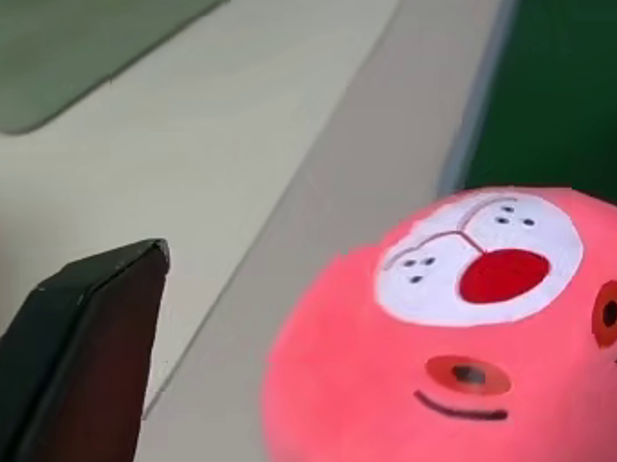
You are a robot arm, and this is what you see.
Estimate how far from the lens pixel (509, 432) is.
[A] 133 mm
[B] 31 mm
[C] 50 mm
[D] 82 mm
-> A
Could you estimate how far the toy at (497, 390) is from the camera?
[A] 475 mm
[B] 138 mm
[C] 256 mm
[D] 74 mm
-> B
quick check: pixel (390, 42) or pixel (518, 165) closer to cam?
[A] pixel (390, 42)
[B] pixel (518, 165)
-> B
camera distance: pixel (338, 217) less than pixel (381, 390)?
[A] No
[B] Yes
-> A
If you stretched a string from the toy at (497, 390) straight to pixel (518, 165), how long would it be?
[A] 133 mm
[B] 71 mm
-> A
